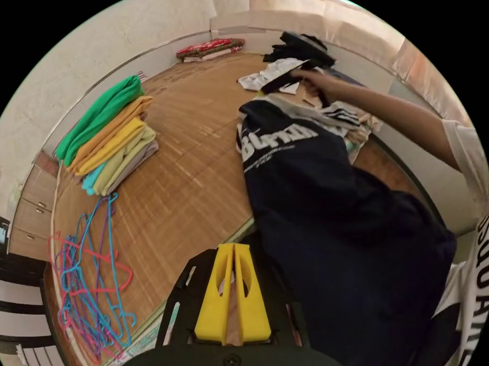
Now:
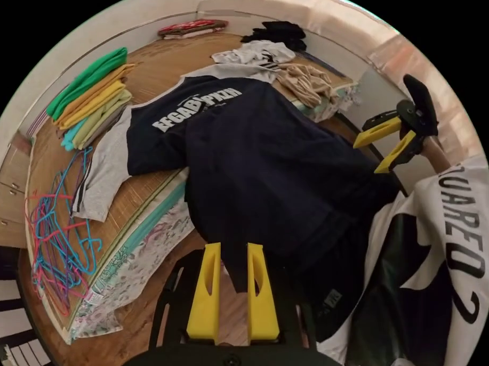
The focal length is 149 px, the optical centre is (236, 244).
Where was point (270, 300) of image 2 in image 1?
moved
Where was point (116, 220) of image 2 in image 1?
[150, 296]
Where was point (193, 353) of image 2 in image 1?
on the gripper
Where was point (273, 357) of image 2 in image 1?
on the gripper
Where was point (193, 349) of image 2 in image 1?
on the gripper
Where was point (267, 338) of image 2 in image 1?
on the gripper
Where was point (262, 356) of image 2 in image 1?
on the gripper
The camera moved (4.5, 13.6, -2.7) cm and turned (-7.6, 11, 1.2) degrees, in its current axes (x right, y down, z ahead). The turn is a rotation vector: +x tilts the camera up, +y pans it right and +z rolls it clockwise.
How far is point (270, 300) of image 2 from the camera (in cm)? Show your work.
Match in image 1: it moved, so can't triangulate
Estimated depth ≈ 7.6 cm
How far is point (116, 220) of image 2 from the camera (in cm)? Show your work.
Match in image 1: (150, 296)
Lens distortion: too large to triangulate
Estimated depth ≈ 27.8 cm
